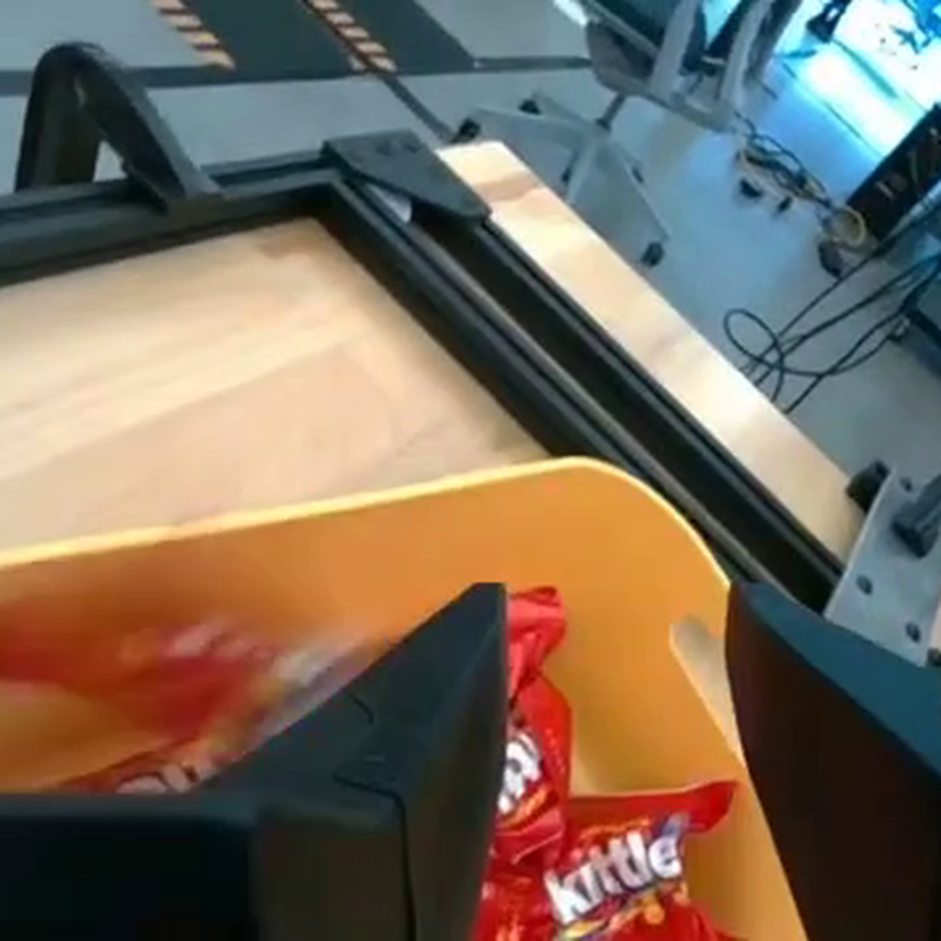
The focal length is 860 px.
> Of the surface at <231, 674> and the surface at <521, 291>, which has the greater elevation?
surface at <231, 674>
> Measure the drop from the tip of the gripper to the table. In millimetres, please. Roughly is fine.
148
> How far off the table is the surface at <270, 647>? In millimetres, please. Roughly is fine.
36
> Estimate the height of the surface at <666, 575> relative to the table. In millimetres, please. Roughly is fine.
65
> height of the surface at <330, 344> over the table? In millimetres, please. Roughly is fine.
0
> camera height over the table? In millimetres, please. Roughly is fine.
222
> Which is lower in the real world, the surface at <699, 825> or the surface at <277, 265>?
surface at <277, 265>
